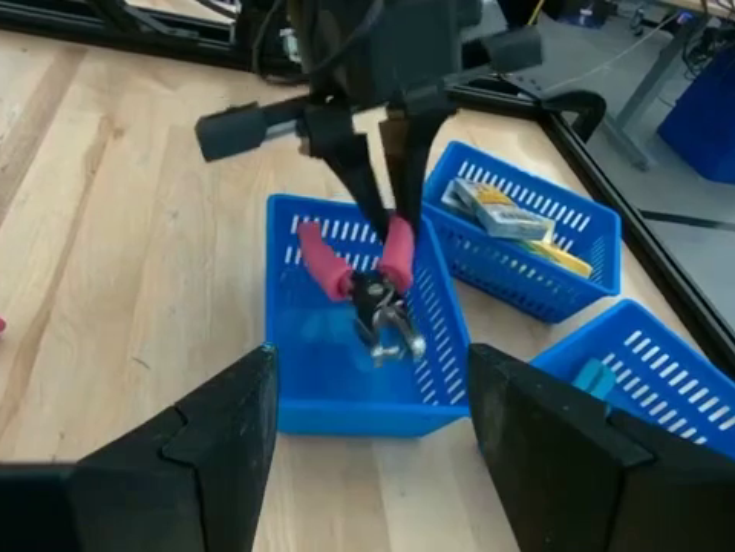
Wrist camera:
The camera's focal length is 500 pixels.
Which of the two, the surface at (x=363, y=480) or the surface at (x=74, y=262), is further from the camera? I'd go with the surface at (x=74, y=262).
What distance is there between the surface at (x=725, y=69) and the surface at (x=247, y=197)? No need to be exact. Estimated: 3.66 meters.
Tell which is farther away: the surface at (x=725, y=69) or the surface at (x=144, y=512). That would be the surface at (x=725, y=69).
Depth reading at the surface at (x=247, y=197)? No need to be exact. Roughly 0.40 meters from the viewpoint.
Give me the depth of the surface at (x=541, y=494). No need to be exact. Looks like 0.08 meters.
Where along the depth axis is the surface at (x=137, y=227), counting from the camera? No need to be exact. The surface at (x=137, y=227) sits about 0.35 meters away.
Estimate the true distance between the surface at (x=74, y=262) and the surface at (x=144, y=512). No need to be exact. It comes to 0.32 meters.
